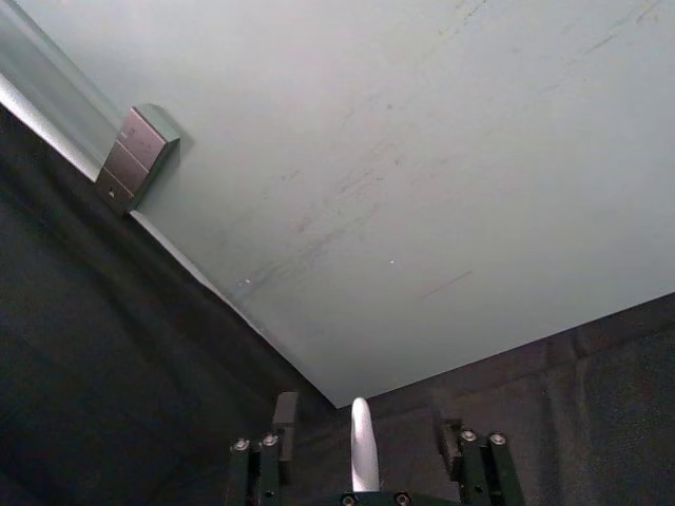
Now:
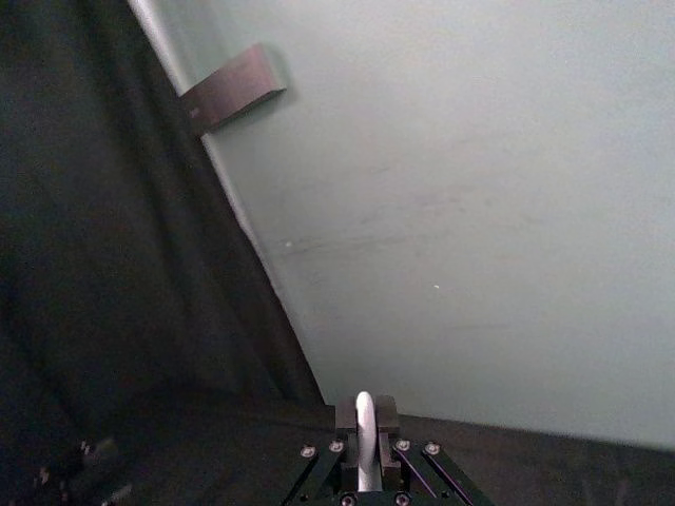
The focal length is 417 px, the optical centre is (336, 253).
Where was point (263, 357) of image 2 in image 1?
[270, 399]
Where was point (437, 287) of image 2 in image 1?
[393, 261]
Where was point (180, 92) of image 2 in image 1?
[94, 179]
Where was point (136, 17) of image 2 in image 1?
[25, 130]
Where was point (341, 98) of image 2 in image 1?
[229, 124]
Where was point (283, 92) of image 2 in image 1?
[178, 141]
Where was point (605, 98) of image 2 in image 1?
[449, 20]
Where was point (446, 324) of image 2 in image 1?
[418, 293]
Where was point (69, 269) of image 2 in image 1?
[42, 386]
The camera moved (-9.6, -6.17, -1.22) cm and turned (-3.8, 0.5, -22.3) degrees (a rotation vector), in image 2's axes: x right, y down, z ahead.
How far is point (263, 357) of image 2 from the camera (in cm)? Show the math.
In image 1: (270, 399)
Lens distortion: small
With the camera's turn undone = (270, 399) rotated by (3.8, -0.5, 22.3) degrees = (223, 334)
Disparity in x = 223 - 263 = -40 px
Pixels from centre = 223 - 336 = -113 px
Depth = (focal length × move right - pixels from centre × move ahead) / disparity = (417 × (-9.6) - (-113) × (-1.22)) / (-40) = (-4003.2 - 137.86) / (-40) = -4141.06 / (-40) = 103.5 cm
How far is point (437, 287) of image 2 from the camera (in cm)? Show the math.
In image 1: (393, 261)
Lens distortion: small
With the camera's turn undone = (393, 261) rotated by (3.8, -0.5, 22.3) degrees = (387, 254)
Disparity in x = 387 - 437 = -50 px
Pixels from centre = 387 - 336 = 51 px
Depth = (focal length × move right - pixels from centre × move ahead) / disparity = (417 × (-9.6) - 51 × (-1.22)) / (-50) = (-4003.2 - (-62.22)) / (-50) = -3940.98 / (-50) = 78.8 cm
